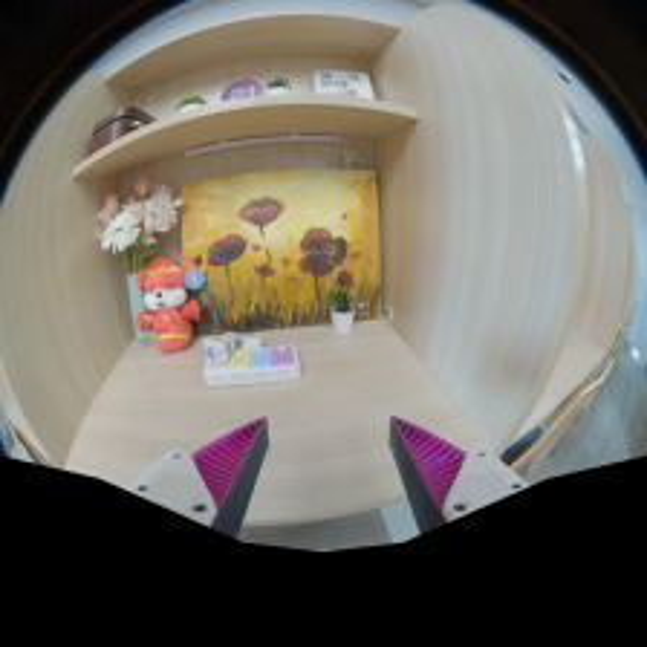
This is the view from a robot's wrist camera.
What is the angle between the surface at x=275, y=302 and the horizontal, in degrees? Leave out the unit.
79
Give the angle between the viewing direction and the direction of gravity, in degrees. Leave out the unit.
62
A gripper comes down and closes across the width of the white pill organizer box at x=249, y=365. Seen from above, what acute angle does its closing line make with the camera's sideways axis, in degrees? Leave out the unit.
81
